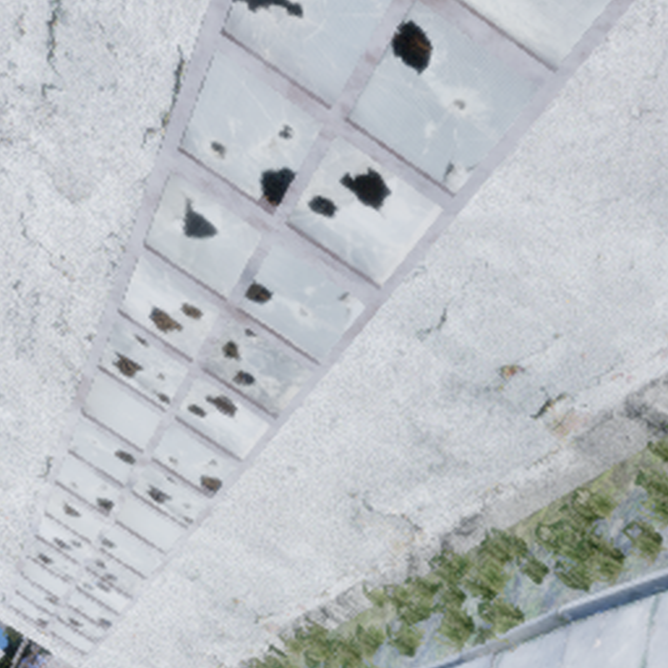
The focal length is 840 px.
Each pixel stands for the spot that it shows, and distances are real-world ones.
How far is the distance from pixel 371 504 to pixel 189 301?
1914cm

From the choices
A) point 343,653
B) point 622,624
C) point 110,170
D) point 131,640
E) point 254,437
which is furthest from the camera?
point 254,437

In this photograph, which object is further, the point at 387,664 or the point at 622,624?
the point at 387,664

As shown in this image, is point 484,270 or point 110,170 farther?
point 110,170

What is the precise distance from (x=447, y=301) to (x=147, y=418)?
19.2 m

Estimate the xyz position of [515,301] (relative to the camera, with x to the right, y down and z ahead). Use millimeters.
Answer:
(1521, -244, 7238)

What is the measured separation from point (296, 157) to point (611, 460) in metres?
24.2

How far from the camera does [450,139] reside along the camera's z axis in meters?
14.1

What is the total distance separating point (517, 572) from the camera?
8.37m

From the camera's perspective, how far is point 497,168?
6490 millimetres

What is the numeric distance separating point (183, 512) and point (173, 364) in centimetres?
507

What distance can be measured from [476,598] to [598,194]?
4.65 metres

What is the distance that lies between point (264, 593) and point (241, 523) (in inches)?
75.8

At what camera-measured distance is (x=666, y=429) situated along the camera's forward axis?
7491 mm

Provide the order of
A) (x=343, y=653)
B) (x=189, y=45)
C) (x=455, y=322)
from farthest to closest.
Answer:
(x=343, y=653), (x=455, y=322), (x=189, y=45)

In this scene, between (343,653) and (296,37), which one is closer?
(343,653)

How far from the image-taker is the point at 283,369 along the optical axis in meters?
19.8

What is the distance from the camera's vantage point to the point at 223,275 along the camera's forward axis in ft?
96.7

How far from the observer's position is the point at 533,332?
7380mm

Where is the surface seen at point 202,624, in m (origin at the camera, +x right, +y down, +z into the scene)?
(-2.50, 5.49, 15.10)

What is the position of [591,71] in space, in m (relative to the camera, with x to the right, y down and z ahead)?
(1.67, -1.69, 5.76)

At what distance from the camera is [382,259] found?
20714 millimetres

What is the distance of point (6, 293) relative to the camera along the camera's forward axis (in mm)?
10333
